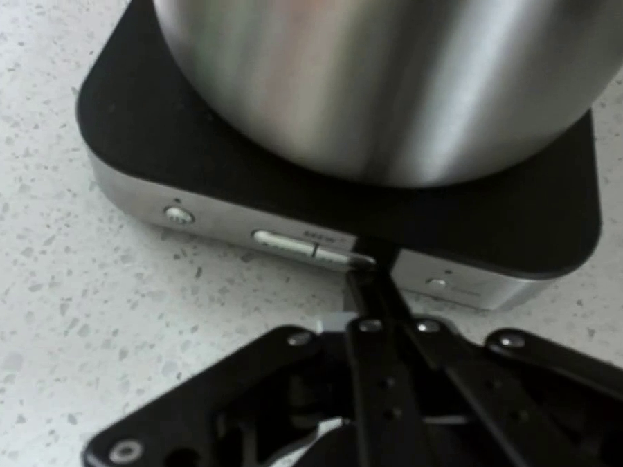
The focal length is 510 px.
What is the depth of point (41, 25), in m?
0.224
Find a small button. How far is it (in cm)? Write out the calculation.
Pixel: (287, 244)
Opposite edges: (252, 234), (313, 251)
Size in the image = sqrt((313 - 252)**2 + (251 - 234)**2) = 63 px
True size ~ 2.1 cm
Distance = focal length * true size / size in the image = 510 * 2.1 / 63 = 17.0 cm
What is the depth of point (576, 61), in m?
0.124
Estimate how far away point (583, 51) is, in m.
0.122
